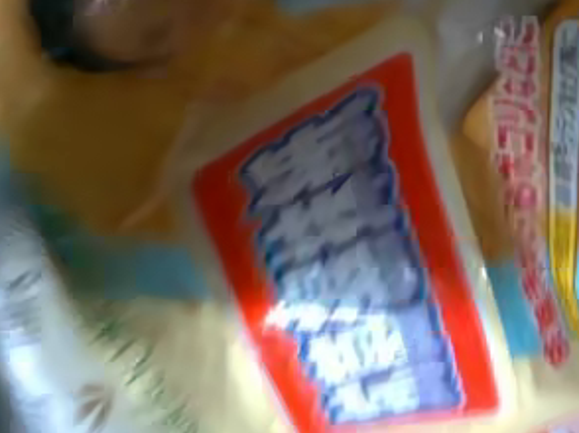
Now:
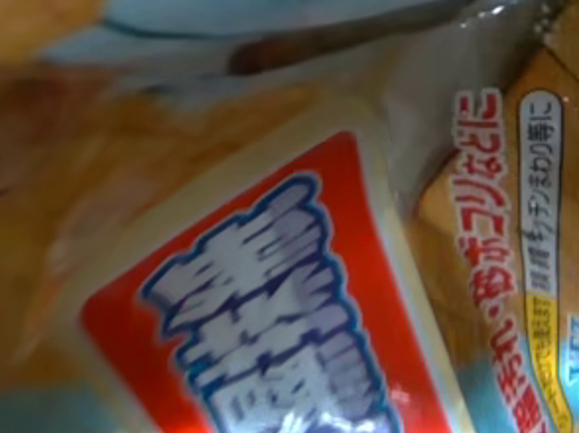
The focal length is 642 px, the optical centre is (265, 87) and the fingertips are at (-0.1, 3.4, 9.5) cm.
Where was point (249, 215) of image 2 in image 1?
[324, 117]
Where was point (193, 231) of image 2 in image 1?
[283, 124]
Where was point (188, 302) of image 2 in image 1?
[270, 187]
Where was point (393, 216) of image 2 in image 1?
[439, 131]
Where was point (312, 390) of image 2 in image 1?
[364, 279]
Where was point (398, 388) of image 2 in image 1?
[438, 284]
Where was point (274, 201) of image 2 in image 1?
[345, 108]
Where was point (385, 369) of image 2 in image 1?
[427, 266]
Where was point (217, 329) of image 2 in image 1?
[291, 216]
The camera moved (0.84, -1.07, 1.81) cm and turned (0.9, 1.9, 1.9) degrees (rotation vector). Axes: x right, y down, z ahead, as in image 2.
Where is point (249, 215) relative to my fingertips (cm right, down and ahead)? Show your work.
Same point in image 1: (324, 117)
Lens distortion: small
With the camera's turn undone = (324, 117) rotated by (-0.9, -1.9, -1.9) degrees = (304, 125)
Shift in y = 125 - 215 = -90 px
Pixels from centre = 125 - 87 = 38 px
Depth = (focal length * move down - pixels from centre * move ahead) / shift = (642 * (-1.07) - 38 * 1.81) / (-90) = (-686.94 - 68.78) / (-90) = -755.72 / (-90) = 8.4 cm
Right of the camera = (x - centre x) * depth / focal length = (249 - 265) * 8.4 / 642 = -0.2 cm
Down from the camera = (y - centre y) * depth / focal length = (215 - 87) * 8.4 / 642 = 1.7 cm
From the fingertips = (right, down, depth) - fingertips = (-0.2, 1.7, 8.4) - (-0.1, 3.4, 9.5) = (-0.1, -1.7, -1.1) cm
Between the fingers? no
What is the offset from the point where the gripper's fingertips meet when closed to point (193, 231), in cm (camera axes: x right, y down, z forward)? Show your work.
Same point in image 1: (283, 124)
Lens distortion: small
With the camera's turn undone = (283, 124) rotated by (-0.9, -1.9, -1.9) degrees = (263, 134)
Shift in y = 134 - 231 = -97 px
Pixels from centre = 134 - 87 = 47 px
Depth = (focal length * move down - pixels from centre * move ahead) / shift = (642 * (-1.07) - 47 * 1.81) / (-97) = (-686.94 - 85.07) / (-97) = -772.01 / (-97) = 8.0 cm
Right of the camera = (x - centre x) * depth / focal length = (193 - 265) * 8.0 / 642 = -0.9 cm
Down from the camera = (y - centre y) * depth / focal length = (231 - 87) * 8.0 / 642 = 1.8 cm
From the fingertips = (right, down, depth) - fingertips = (-0.9, 1.8, 8.0) - (-0.1, 3.4, 9.5) = (-0.8, -1.6, -1.5) cm
Between the fingers? no
